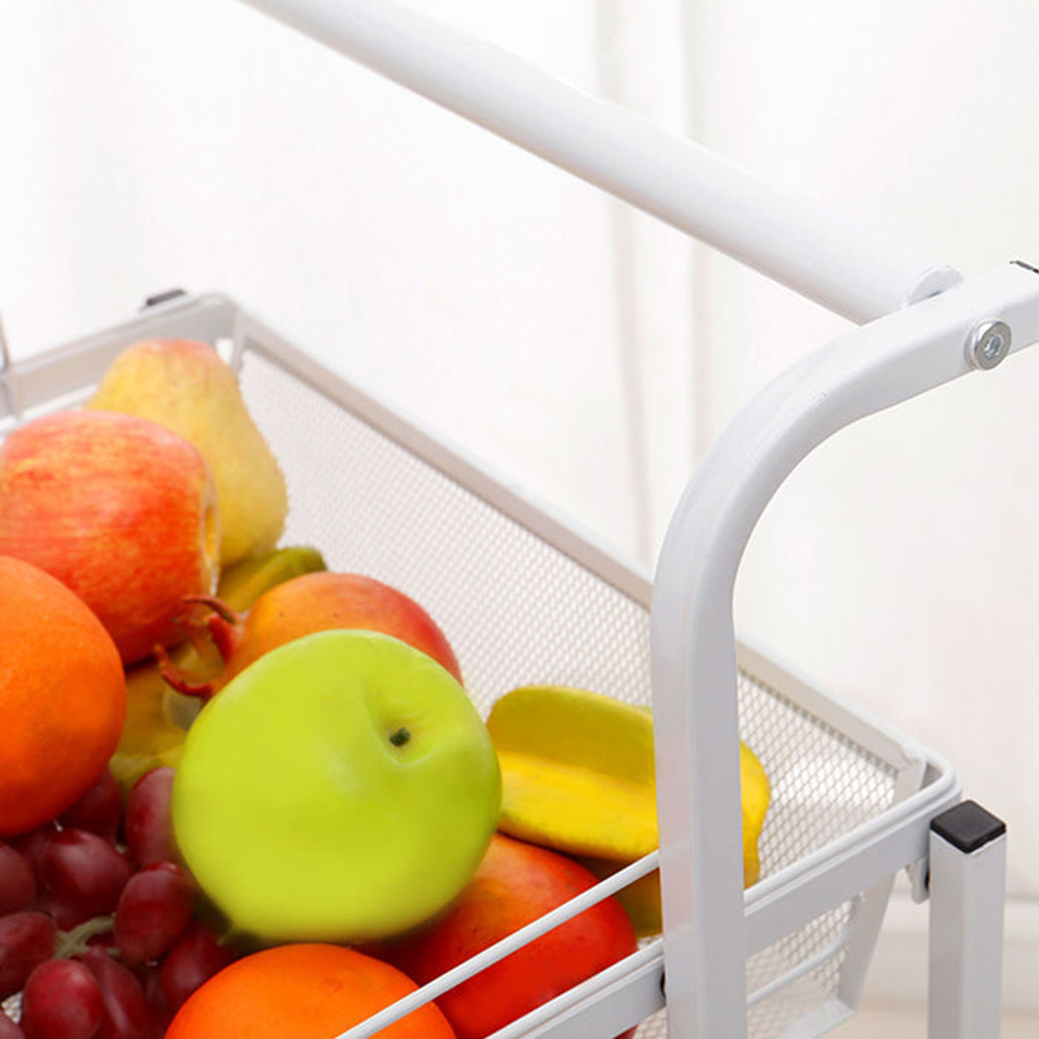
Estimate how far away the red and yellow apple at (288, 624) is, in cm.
96.0
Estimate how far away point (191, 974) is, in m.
0.875
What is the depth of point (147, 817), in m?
0.904
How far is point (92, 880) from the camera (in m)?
0.899
